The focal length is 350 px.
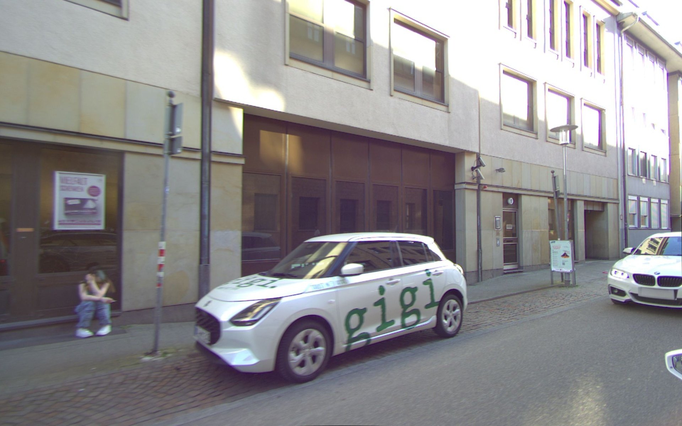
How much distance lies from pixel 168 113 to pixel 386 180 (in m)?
6.28

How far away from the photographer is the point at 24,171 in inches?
202

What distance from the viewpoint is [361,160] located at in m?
9.30

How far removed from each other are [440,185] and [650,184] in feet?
57.0

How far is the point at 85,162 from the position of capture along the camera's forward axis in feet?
18.3

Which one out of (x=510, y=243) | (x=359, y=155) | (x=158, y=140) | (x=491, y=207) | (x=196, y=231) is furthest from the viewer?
(x=510, y=243)

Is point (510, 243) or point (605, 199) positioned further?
point (605, 199)

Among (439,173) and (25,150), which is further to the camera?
(439,173)

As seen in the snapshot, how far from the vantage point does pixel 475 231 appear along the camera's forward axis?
37.5ft

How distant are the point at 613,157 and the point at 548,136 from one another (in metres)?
6.14

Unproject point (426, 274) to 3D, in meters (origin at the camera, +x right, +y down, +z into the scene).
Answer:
(1.15, 0.78, 4.83)

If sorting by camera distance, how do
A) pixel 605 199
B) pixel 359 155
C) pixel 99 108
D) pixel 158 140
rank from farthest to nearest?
pixel 605 199 → pixel 359 155 → pixel 99 108 → pixel 158 140

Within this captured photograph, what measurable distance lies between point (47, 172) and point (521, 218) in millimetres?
13515

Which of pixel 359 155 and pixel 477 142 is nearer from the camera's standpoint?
pixel 359 155

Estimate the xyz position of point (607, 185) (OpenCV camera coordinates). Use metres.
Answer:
(12.92, -1.44, 17.11)

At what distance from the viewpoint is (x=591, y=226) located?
681 inches

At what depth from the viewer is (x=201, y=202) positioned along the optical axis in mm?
6558

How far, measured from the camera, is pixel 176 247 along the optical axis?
629 centimetres

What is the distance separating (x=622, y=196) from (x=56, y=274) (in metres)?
22.5

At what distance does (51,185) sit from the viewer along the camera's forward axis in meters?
5.33

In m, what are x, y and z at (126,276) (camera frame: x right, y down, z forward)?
(-3.59, 0.97, 5.79)

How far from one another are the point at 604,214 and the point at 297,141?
53.3 feet

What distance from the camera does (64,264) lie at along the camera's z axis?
17.8ft
